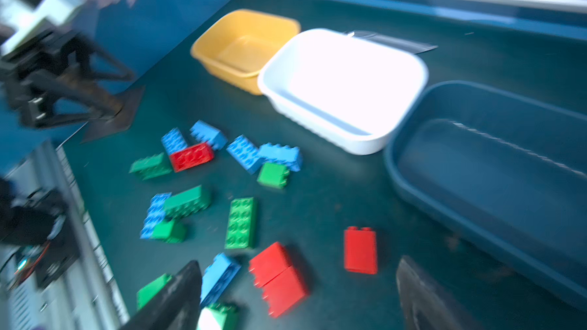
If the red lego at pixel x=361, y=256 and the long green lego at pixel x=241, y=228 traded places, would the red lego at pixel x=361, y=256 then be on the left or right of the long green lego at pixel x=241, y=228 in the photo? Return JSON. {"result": "left"}
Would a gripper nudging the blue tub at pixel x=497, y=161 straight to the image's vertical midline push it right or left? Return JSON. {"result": "left"}
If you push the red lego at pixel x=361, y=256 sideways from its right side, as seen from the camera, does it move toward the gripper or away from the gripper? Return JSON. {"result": "toward the gripper"}
